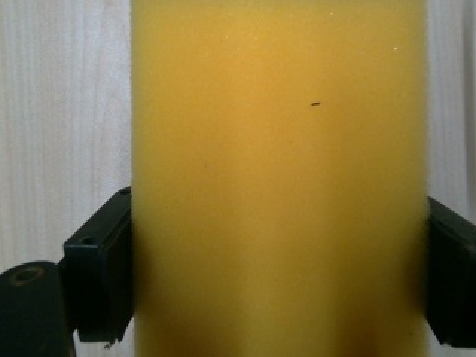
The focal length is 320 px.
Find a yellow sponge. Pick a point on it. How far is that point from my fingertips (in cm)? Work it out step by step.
Where the fingertips would meet: pixel (261, 197), depth ≈ 11.2 cm
Yellow sponge: pixel (278, 179), depth ≈ 6.1 cm
Forward = object depth - fingertip depth = 6.1 - 11.2 = -5.1 cm
Right of the fingertips ≈ -0.1 cm
Down from the fingertips ≈ -0.6 cm
Total distance = √(forward² + right² + down²) = √((-5.1)² + (-0.1)² + (-0.6)²) = 5.1 cm
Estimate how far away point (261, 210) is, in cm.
6.1
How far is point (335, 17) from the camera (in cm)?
6.1
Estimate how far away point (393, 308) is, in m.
0.064
